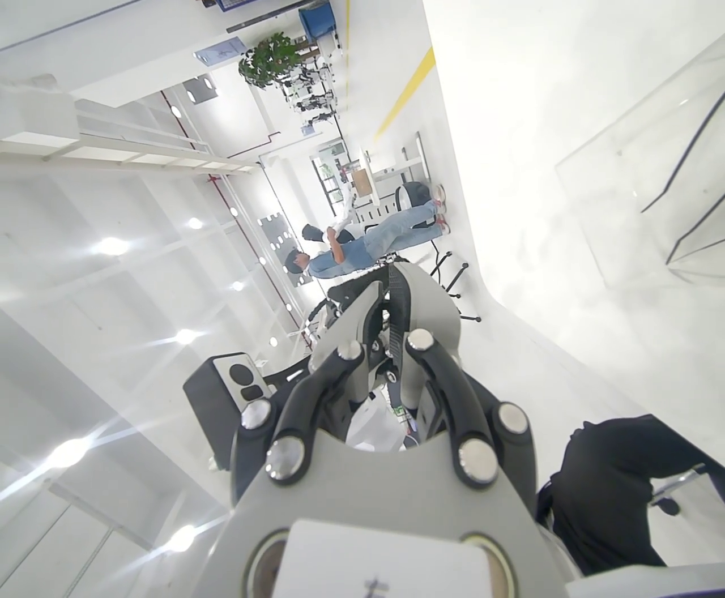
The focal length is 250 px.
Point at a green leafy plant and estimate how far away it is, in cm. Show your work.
Pixel: (275, 56)
Opposite edges: (244, 78), (293, 44)
Size in the image = √((293 - 244)² + (78 - 44)²) = 60 px
Actual size ≈ 107.3 cm
Depth = focal length × actual size / size in the image = 250 × 107.3 / 60 = 447.1 cm
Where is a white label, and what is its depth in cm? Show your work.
Pixel: (328, 559)
Opposite edges: (282, 558), (486, 558)
Size in the image = 486 - 282 = 204 px
Actual size ≈ 3.5 cm
Depth = focal length × actual size / size in the image = 250 × 3.5 / 204 = 4.3 cm
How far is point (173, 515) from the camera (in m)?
3.458
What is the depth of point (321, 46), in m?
4.308
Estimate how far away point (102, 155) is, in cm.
393.5
